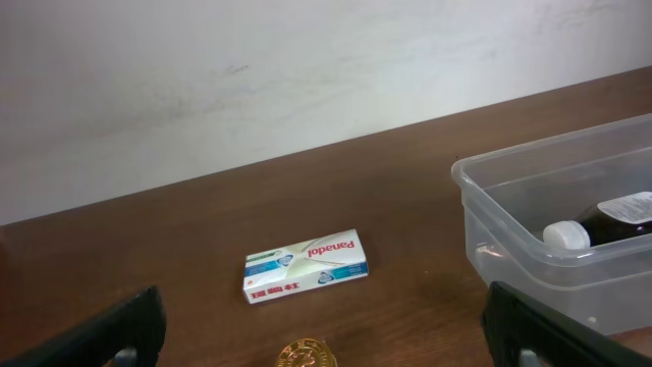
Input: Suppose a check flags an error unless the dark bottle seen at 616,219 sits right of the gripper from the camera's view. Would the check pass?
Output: Yes.
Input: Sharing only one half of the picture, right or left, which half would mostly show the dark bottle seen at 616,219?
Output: Right.
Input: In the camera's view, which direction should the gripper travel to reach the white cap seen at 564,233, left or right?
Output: Right.
